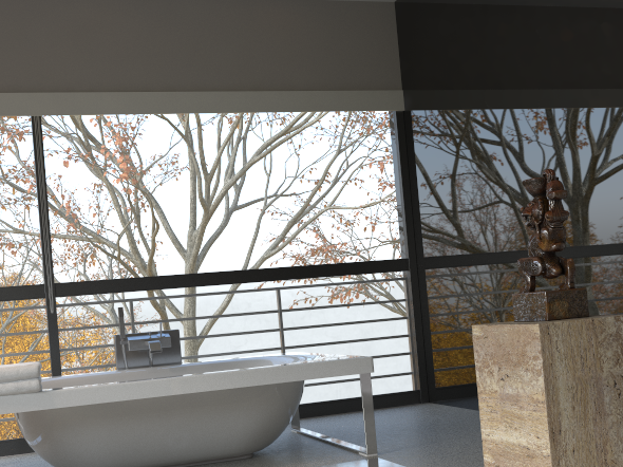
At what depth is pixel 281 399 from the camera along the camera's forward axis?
192 inches

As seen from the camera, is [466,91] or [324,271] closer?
[466,91]

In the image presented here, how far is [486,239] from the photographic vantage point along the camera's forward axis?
595 cm

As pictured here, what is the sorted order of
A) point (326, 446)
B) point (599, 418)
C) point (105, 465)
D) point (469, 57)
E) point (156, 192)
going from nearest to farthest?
1. point (599, 418)
2. point (105, 465)
3. point (326, 446)
4. point (469, 57)
5. point (156, 192)

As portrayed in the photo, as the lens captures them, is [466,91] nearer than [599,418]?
No

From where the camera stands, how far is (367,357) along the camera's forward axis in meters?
4.75

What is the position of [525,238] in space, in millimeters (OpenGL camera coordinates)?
(1260, -29, -5506)

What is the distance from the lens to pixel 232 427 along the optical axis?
4782 mm

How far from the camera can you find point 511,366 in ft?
7.42

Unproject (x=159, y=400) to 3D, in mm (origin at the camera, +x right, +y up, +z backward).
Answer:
(-750, -828, -4604)

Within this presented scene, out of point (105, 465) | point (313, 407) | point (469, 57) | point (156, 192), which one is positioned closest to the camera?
point (105, 465)

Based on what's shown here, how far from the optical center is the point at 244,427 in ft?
15.8

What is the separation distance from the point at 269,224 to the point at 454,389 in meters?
2.69

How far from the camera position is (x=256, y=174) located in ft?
28.1

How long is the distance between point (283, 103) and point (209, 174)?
11.9 metres

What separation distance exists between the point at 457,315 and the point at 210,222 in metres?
2.74

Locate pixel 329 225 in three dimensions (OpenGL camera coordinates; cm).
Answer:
(17, 7, -880)

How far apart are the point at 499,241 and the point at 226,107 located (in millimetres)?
2147

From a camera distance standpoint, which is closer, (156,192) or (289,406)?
(289,406)

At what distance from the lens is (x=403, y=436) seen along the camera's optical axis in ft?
17.3

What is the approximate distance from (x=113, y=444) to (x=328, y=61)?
3.42 meters

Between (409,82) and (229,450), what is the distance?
325cm

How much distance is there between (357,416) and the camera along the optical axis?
21.0 feet
